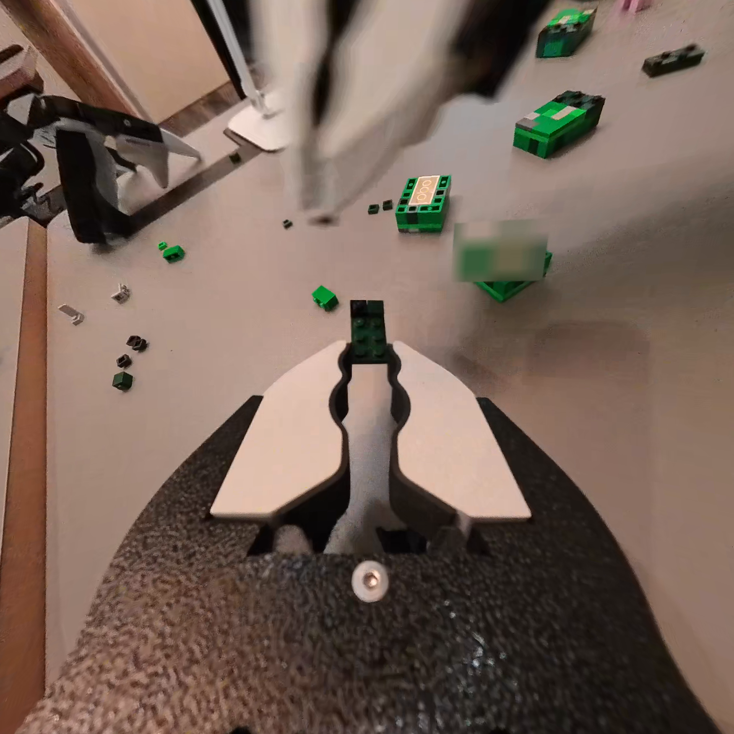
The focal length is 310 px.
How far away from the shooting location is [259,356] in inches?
8.17

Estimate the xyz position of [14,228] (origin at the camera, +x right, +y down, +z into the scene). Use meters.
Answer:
(-0.461, -0.182, 0.403)

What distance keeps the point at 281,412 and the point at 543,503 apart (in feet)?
0.224

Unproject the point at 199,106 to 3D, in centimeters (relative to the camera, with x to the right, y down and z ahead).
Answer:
(-150.3, -234.1, 276.7)

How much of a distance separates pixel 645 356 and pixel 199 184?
0.444 meters

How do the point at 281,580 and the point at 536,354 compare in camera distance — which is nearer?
the point at 281,580

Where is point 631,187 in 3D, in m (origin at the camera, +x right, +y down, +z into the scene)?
(0.166, -0.113, 0.194)

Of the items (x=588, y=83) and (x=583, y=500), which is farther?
(x=588, y=83)

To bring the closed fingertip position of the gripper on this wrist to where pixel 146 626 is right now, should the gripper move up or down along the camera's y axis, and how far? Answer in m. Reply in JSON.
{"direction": "down", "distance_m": 0.048}

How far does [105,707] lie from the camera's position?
0.038 metres

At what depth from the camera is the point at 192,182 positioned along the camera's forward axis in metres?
0.372

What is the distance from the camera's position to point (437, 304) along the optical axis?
19.0 cm

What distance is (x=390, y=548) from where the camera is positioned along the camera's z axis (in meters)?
0.133

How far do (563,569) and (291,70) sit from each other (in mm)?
140

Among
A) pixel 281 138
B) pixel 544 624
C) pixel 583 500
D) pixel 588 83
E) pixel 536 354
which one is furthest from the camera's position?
pixel 281 138

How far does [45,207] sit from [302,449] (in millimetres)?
3379

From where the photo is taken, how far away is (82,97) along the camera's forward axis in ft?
5.274

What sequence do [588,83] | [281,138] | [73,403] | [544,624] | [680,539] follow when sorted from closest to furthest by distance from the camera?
[544,624], [680,539], [73,403], [588,83], [281,138]

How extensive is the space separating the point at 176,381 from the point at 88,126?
29.7 centimetres

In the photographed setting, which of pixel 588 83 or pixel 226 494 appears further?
pixel 588 83

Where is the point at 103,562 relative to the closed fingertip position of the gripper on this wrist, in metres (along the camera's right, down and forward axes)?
(-0.141, 0.114, 0.020)

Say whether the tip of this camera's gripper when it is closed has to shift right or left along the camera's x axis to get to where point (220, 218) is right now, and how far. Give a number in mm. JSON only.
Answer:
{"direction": "left", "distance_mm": 149}

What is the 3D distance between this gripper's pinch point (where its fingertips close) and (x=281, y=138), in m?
0.348

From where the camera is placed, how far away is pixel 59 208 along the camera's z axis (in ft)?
7.425

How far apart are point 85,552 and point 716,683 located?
0.273 meters

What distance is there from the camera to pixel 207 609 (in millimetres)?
46

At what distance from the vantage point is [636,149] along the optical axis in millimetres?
208
